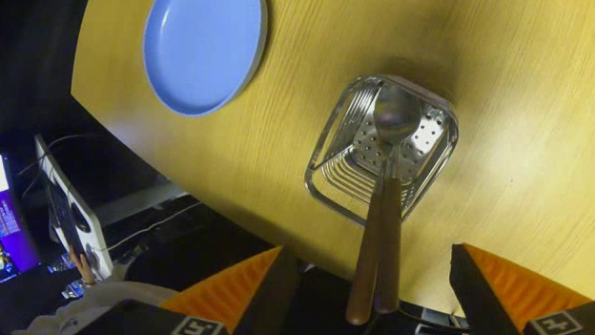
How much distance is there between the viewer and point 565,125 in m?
0.198

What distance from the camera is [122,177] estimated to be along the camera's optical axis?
1.309 metres

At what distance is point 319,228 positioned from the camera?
36.1 cm

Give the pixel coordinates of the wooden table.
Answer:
[522,63]

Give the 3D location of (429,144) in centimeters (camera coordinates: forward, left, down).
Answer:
(25.0, -11.2, -2.1)

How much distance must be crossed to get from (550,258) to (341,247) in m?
0.241

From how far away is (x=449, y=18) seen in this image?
0.713 feet

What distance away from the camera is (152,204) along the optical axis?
1.447 metres

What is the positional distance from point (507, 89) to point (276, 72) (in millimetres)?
227

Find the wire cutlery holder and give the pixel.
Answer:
(339, 159)

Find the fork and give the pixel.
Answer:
(368, 255)

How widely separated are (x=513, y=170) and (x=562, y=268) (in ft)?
0.530

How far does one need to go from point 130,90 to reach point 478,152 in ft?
1.664

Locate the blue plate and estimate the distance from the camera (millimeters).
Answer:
[204, 34], 337 millimeters

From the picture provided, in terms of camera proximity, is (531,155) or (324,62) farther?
(324,62)

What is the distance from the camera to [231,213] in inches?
16.83

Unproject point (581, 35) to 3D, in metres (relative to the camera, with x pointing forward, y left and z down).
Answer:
(0.163, -0.240, -0.129)

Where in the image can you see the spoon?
(394, 116)

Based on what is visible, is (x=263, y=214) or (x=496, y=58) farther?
(x=263, y=214)

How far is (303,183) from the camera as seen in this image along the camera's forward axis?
0.346 meters

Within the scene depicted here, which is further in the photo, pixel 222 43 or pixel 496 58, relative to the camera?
pixel 222 43

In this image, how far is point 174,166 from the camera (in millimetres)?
453
